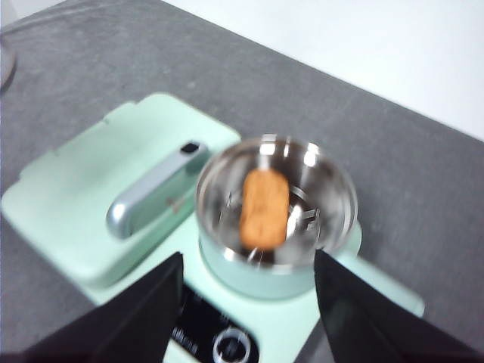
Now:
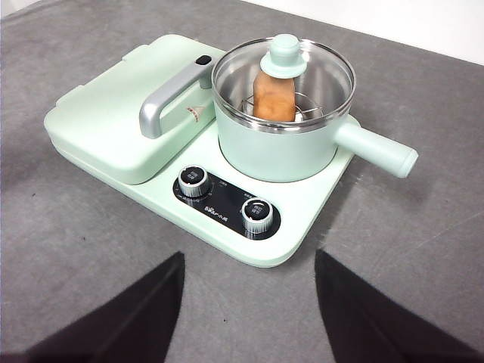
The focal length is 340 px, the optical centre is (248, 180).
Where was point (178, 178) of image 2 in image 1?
hidden
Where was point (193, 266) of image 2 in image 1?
out of view
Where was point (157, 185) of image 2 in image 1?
hidden
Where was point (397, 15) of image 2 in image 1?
[412, 81]
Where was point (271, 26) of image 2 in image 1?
[275, 75]
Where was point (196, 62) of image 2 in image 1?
[181, 150]
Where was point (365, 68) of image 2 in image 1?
[372, 139]
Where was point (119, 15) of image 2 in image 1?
[113, 44]
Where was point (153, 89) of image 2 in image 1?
[132, 169]
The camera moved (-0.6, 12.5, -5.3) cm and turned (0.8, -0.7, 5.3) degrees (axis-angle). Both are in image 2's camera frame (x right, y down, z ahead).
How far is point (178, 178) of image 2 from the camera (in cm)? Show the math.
Same point in image 1: hidden, so can't triangulate
Depth by eye ~ 39.5 cm
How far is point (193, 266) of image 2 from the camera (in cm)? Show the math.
Same point in image 1: out of view, so can't triangulate
Depth by eye ~ 39.4 cm
